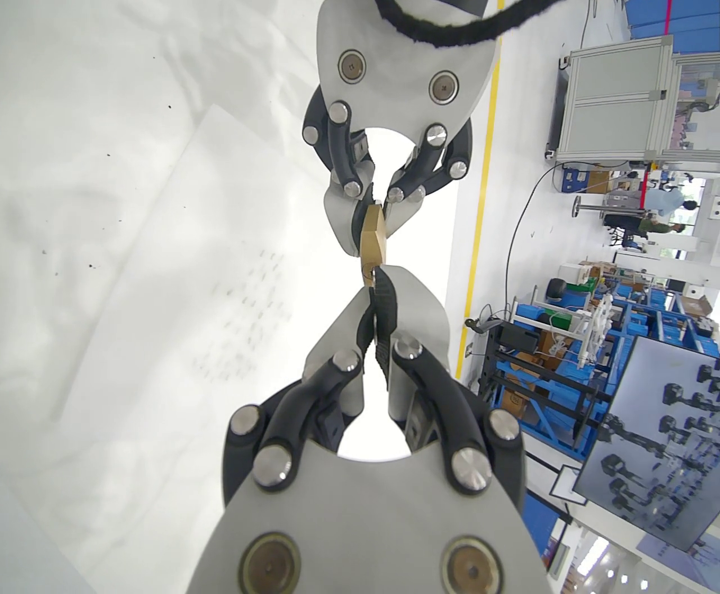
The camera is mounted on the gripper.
depth of the spot at (459, 88) (cm): 11
the spot at (529, 167) depth from viewpoint (cm): 236
lens-to-spot at (205, 365) distance (cm): 26
the spot at (503, 239) depth (from camera) (cm): 233
